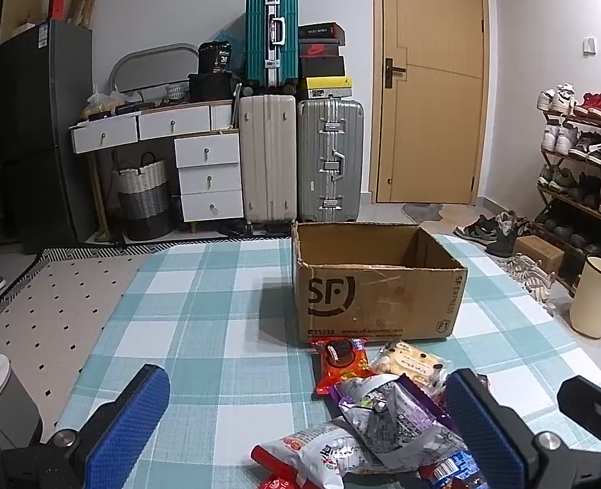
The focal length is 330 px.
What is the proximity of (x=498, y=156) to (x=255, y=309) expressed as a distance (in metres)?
2.500

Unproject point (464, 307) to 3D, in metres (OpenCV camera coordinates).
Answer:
(0.252, 0.094, 0.460)

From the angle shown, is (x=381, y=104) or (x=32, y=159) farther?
(x=381, y=104)

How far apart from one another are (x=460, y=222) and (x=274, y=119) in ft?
4.553

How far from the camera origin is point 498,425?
0.068 meters

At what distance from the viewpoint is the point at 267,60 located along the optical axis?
1.543 m

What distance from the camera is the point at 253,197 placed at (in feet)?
5.927

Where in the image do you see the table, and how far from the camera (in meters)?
(208, 312), 0.460 meters

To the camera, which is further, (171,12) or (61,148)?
(171,12)

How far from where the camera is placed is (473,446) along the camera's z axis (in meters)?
0.075

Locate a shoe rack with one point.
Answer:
(595, 172)

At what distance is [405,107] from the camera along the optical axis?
214.3cm

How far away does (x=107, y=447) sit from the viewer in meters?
0.061

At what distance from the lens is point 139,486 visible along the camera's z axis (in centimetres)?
21.0

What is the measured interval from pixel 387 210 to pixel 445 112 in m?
0.892

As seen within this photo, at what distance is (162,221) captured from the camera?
185.4cm

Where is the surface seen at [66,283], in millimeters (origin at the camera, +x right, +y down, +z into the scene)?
(-1194, 169, 1377)

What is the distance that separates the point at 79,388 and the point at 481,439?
415 mm

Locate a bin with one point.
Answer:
(598, 301)
